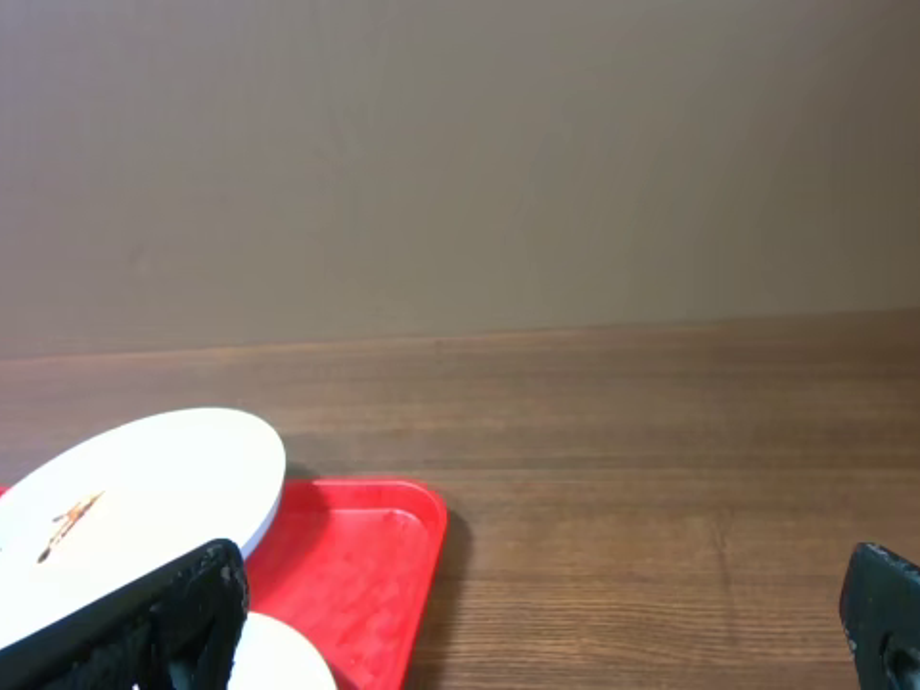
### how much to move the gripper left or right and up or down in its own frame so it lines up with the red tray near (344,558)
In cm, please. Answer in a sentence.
The gripper should go 11.6 cm to the left and 18.9 cm down.

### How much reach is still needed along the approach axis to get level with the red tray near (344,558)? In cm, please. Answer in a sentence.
That'd be 19.9 cm.

